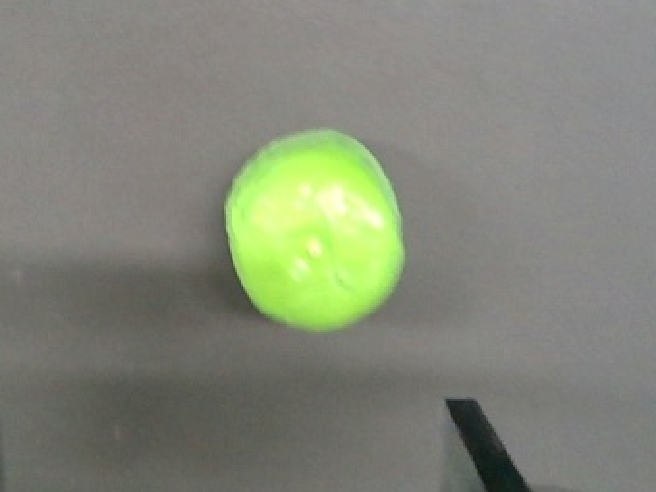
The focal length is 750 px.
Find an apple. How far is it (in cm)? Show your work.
Location: (313, 228)
Opposite edges: (230, 255), (397, 209)
Size in pixels = √((397 - 230)² + (255 - 209)²) = 173 px
Real size ≈ 6.1 cm
Distance = focal length · real size / size in pixels = 750 · 6.1 / 173 = 26.4 cm
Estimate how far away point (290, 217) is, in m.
0.255
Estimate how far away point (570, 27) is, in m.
0.311
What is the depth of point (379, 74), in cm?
31.8
